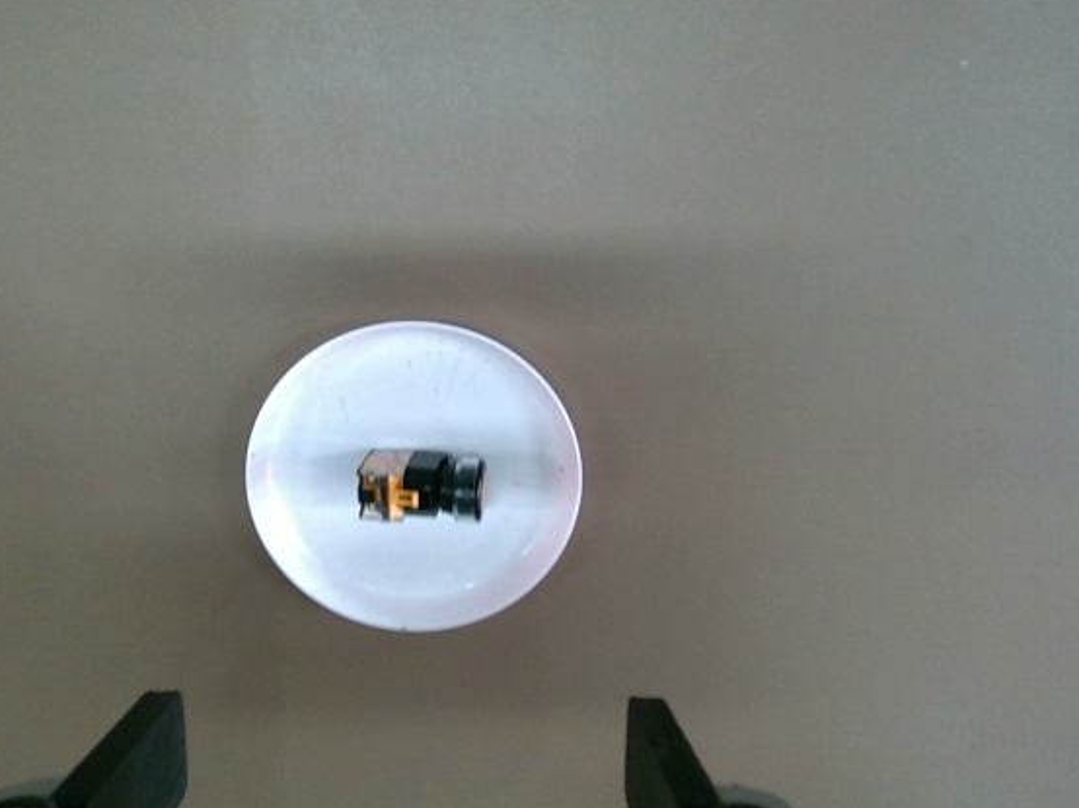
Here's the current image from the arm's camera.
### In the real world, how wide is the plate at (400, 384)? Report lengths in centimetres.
Looks like 18.6 centimetres.

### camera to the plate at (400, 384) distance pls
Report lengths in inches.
It's 16.3 inches away.

